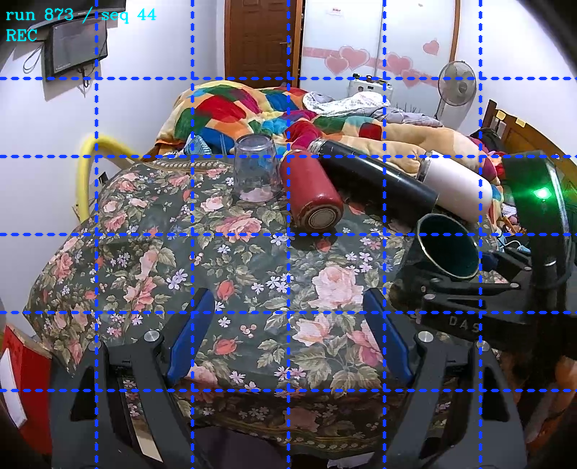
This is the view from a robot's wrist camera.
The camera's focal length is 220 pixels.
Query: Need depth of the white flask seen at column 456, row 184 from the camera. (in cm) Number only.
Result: 26.9
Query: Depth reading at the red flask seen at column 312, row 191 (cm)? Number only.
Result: 24.5
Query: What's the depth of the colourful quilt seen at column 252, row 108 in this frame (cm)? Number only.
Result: 75.7
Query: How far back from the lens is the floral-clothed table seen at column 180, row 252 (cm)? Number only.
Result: 25.3
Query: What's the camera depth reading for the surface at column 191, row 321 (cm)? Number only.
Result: 8.2
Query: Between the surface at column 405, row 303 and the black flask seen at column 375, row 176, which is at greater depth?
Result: black flask seen at column 375, row 176
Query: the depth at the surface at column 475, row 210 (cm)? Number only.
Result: 26.6
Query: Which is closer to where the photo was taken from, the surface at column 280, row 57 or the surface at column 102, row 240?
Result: surface at column 102, row 240
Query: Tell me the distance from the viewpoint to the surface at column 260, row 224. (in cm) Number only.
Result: 29.0
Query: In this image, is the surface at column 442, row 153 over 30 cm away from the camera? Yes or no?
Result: yes
